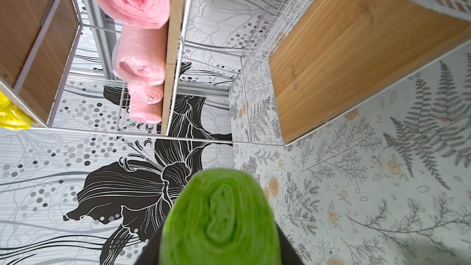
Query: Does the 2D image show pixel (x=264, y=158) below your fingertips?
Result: No.
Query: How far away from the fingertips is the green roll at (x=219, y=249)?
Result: Around 1.2 inches.
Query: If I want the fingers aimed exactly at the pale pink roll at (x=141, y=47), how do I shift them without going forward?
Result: 2.9 inches to the left / 1.9 inches up.
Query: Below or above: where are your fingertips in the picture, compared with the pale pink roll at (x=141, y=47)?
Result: Below.
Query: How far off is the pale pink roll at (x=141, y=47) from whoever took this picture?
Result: Around 7.7 inches.
